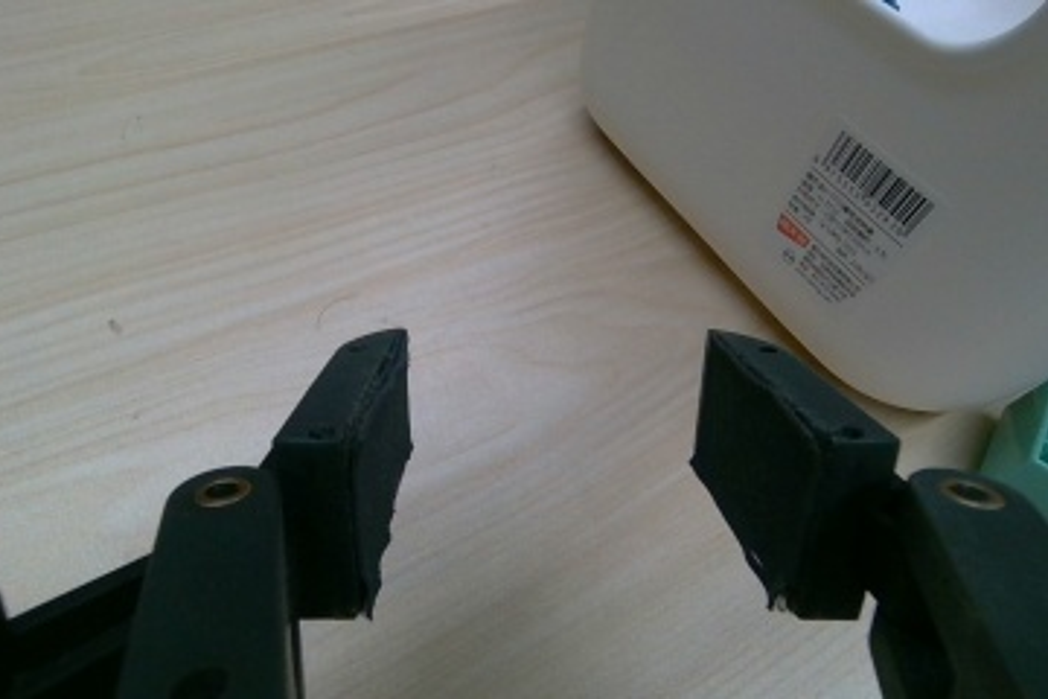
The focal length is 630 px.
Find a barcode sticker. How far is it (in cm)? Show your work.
Location: (851, 216)
Edges: (801, 180), (894, 260)
Size in the image = √((894 − 801)² + (260 − 180)²) = 123 px
Physical size ≈ 2.7 cm
Distance from the camera = focal length × physical size / size in the image = 630 × 2.7 / 123 = 13.8 cm
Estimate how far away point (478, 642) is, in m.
0.131
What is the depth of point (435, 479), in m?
0.150
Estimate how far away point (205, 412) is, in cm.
15.4
